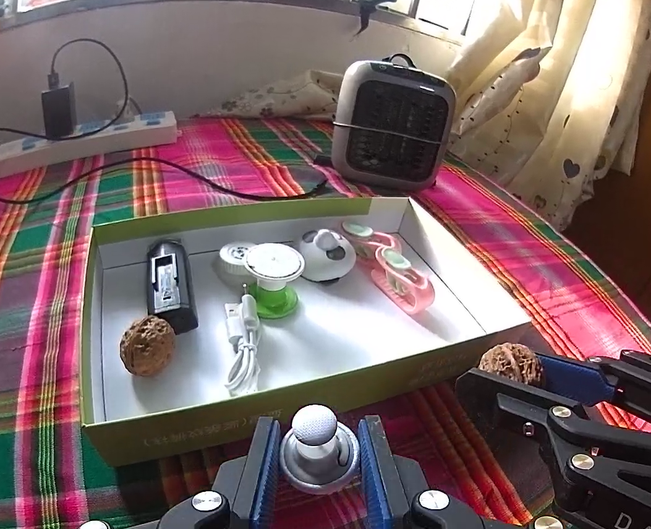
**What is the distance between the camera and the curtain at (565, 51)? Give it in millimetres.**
I'd say 603 millimetres.

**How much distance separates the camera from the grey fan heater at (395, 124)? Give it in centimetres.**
Its depth is about 36.1 centimetres.

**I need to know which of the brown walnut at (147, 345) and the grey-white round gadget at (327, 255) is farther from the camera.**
The grey-white round gadget is deeper.

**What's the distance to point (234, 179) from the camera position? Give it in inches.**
It's about 14.3 inches away.

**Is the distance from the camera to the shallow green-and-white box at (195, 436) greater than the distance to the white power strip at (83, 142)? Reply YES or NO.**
NO.

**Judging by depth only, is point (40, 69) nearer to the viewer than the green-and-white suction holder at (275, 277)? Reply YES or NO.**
NO.

